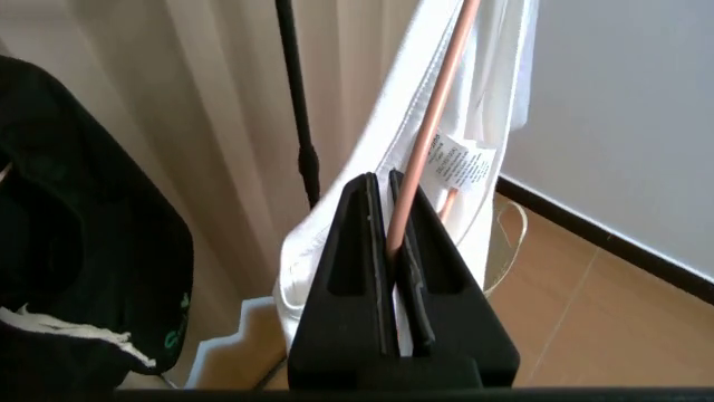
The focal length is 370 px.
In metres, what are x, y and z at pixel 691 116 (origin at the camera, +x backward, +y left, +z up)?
(-1.046, -0.983, 0.258)

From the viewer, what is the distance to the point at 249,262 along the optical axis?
110.5cm

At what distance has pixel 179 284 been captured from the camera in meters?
0.551

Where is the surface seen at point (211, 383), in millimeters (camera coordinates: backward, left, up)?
(-1105, 447, -554)

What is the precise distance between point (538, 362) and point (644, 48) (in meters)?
0.993

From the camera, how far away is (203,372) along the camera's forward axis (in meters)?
1.122

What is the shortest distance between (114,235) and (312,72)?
0.592 meters

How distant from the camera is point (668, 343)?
3.762ft

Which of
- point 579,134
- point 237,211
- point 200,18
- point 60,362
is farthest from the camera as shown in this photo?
point 579,134

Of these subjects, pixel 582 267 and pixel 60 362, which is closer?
pixel 60 362

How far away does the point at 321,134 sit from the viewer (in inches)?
39.43

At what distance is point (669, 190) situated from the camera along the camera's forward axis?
3.929 ft

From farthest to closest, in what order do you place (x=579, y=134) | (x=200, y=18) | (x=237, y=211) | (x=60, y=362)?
(x=579, y=134) > (x=237, y=211) > (x=200, y=18) > (x=60, y=362)

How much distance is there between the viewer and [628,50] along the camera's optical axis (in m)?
1.066

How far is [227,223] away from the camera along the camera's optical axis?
0.948 metres

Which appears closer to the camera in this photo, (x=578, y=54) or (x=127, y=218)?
(x=127, y=218)

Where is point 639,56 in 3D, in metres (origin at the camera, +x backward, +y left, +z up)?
(-1.053, -0.840, 0.439)

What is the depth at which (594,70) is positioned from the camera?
3.829ft

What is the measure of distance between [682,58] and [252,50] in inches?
45.18

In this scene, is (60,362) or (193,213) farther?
(193,213)

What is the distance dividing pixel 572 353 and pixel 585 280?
0.303 metres

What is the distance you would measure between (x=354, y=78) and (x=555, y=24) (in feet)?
2.409

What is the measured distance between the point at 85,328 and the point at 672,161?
1.533 m
